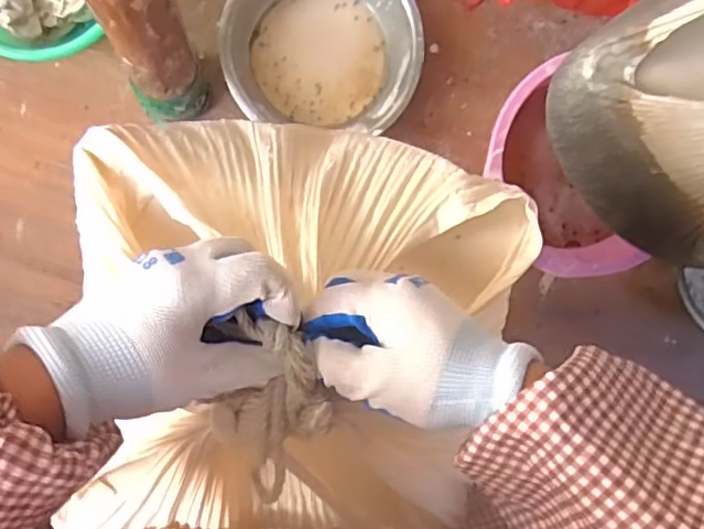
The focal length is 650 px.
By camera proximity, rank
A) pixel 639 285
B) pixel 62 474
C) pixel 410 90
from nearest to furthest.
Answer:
pixel 62 474, pixel 410 90, pixel 639 285

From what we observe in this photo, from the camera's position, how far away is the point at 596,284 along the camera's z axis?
1333 mm

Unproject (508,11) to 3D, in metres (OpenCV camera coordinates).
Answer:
(0.291, -0.472, 1.235)

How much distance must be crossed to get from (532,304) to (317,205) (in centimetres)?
94.0

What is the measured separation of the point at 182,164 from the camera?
0.461 meters

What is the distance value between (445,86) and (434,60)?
54 mm

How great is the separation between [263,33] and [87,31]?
309 mm

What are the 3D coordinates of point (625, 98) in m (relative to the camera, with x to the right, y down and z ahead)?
(0.298, -0.181, 0.726)

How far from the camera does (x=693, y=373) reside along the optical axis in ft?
4.841

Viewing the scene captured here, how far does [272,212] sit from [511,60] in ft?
3.103

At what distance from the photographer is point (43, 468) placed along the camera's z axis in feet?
0.849

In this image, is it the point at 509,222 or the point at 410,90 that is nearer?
the point at 509,222

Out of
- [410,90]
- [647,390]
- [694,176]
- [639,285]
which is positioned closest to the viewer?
[647,390]

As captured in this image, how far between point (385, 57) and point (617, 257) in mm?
558

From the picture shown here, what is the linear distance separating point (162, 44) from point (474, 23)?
614 mm

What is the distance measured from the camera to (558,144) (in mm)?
908

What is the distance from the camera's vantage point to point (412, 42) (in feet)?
3.797

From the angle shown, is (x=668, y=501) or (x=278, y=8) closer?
(x=668, y=501)

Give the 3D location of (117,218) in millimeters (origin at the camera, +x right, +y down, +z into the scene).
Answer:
(-166, -32, 453)

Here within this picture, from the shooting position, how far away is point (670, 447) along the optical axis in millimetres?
312

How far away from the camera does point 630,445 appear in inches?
11.88

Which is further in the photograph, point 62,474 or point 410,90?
point 410,90

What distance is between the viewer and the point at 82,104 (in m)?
1.161
